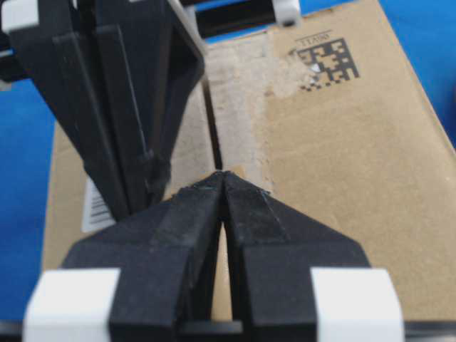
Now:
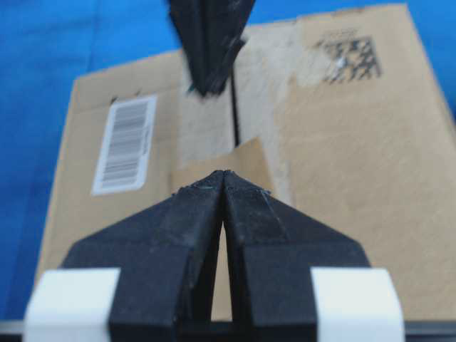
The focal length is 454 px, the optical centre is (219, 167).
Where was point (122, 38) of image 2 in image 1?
hidden
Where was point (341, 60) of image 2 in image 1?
[317, 65]
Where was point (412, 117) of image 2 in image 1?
[395, 117]
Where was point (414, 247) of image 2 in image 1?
[409, 256]
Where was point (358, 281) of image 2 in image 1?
on the gripper
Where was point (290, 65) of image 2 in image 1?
[265, 76]
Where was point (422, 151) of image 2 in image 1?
[408, 152]
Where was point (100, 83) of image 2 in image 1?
hidden
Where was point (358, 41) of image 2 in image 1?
[331, 43]
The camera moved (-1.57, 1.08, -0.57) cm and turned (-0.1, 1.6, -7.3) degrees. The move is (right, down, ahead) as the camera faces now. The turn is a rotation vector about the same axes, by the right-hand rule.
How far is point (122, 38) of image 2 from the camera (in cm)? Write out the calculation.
In image 1: hidden, so can't triangulate
Estimated depth ≈ 47.3 cm
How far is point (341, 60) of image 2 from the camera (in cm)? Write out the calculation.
In image 1: (317, 65)
Lens distortion: small
Without the rotation = (317, 65) rotated by (0.1, -1.6, 7.3) degrees = (316, 77)
Disparity in x = 316 - 341 = -25 px
Pixels from centre = 316 - 219 = 97 px
Depth = (focal length * move right - pixels from centre * move ahead) / disparity = (454 * (-1.57) - 97 * (-0.57)) / (-25) = (-712.78 - (-55.29)) / (-25) = -657.49 / (-25) = 26.3 cm
